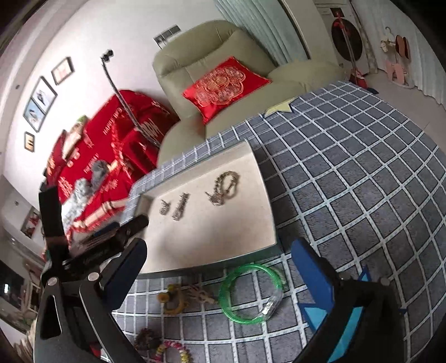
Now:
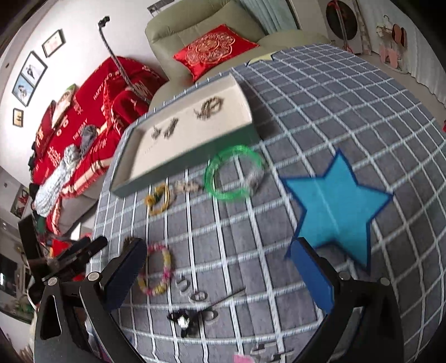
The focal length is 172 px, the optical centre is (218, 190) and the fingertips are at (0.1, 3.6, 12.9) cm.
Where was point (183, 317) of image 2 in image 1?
out of view
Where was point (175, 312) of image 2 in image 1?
out of view
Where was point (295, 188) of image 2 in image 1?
[312, 315]
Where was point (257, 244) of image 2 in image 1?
[268, 361]
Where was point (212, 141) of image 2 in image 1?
[230, 259]
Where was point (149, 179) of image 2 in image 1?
[161, 274]
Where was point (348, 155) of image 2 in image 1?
[374, 272]
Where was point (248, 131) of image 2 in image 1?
[270, 250]
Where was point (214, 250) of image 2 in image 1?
[228, 360]
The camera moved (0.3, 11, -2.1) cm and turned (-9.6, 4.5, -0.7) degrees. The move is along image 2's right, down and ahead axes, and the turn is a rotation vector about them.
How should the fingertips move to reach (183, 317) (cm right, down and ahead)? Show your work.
Match in image 1: out of view, so can't triangulate
Depth by eye ≈ 13.9 cm
Right of the camera ≈ -3.6 cm
Down from the camera ≈ 13.1 cm
Offset = (right, down, depth) − fingertips = (-3.6, 13.1, 13.9) − (0.1, 3.6, 12.9) = (-3.7, 9.5, 1.0) cm
Would the fingertips close on that exact spot? no
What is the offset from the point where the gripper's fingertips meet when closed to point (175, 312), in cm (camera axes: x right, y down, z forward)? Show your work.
Match in image 1: out of view, so can't triangulate
Depth by eye ≈ 14.9 cm
Right of the camera ≈ -4.7 cm
Down from the camera ≈ 13.3 cm
Offset = (right, down, depth) − fingertips = (-4.7, 13.3, 14.9) − (0.1, 3.6, 12.9) = (-4.8, 9.7, 2.0) cm
Would the fingertips close on that exact spot? no
